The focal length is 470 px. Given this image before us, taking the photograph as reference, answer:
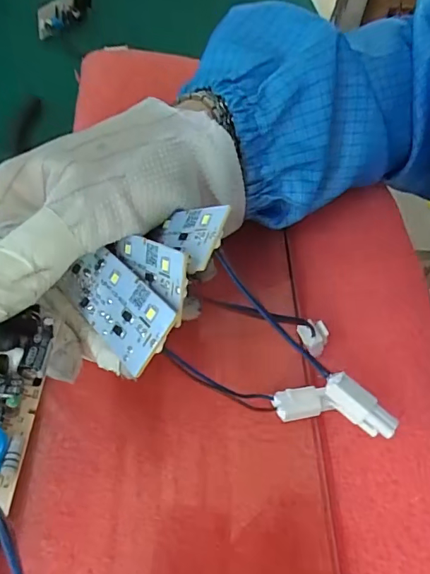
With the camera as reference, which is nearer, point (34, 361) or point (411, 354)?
point (34, 361)

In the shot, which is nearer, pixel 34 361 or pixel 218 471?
pixel 34 361

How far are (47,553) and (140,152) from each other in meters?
0.146

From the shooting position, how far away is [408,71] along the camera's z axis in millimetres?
262

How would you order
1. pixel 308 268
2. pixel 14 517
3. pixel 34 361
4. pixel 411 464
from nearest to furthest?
1. pixel 34 361
2. pixel 14 517
3. pixel 411 464
4. pixel 308 268

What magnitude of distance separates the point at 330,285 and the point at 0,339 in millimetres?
160

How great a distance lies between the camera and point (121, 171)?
6.37 inches

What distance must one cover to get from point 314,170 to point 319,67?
0.140 ft

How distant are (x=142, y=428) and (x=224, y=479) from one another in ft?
0.125

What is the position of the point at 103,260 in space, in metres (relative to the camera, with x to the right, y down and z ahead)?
(-0.041, -0.009, 0.169)

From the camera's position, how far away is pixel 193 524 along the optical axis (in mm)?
165

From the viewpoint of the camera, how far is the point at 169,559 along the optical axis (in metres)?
0.158

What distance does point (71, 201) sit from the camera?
0.499ft

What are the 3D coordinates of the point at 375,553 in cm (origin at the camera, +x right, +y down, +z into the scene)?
(5.7, 9.5, 16.5)

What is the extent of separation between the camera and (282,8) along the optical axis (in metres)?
0.237

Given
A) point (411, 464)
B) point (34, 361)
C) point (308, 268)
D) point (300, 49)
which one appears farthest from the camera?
point (308, 268)

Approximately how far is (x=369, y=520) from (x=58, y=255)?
14.7 cm

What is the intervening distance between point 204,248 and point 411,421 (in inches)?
4.60

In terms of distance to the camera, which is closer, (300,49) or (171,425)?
(171,425)

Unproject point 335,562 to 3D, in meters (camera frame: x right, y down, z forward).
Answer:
(0.042, 0.097, 0.162)

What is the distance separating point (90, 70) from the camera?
0.316 meters

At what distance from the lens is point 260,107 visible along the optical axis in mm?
206

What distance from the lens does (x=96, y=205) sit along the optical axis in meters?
0.155
